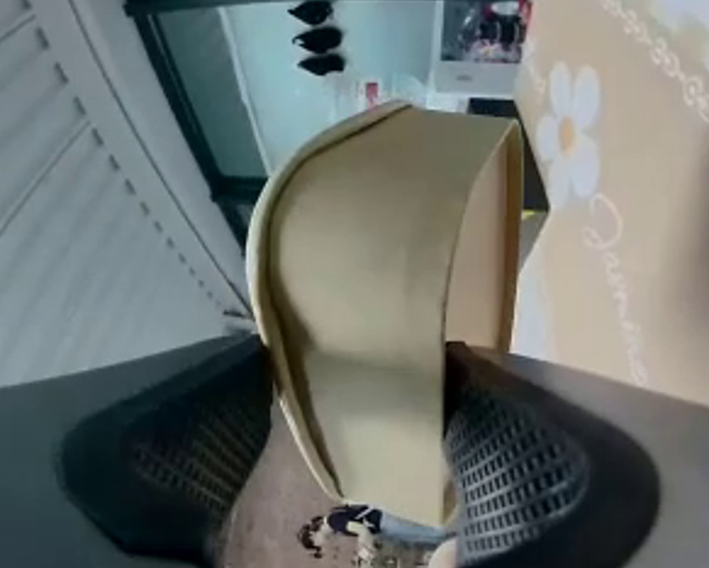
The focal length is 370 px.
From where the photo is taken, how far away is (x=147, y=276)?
3518 millimetres

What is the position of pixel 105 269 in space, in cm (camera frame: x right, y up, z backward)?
(-213.1, 1.0, -290.3)

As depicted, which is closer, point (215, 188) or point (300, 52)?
point (300, 52)

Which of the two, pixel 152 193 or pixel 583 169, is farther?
pixel 152 193

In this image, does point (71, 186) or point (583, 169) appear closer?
point (583, 169)

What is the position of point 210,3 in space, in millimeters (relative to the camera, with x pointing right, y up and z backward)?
(-971, 1749, -1818)

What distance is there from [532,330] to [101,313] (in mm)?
3363

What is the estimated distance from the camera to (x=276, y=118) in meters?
2.793

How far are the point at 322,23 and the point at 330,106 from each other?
29.78 inches

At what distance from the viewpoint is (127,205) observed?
9.957ft

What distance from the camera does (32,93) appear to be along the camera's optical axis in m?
1.764

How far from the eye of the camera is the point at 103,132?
2464 millimetres

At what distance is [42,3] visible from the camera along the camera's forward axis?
148.5cm

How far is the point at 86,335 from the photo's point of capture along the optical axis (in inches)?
109.53

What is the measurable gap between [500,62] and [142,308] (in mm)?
3751

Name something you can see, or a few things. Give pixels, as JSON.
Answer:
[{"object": "container", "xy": [386, 242]}]

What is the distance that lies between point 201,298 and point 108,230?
1.909m

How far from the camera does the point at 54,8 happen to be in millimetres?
1538
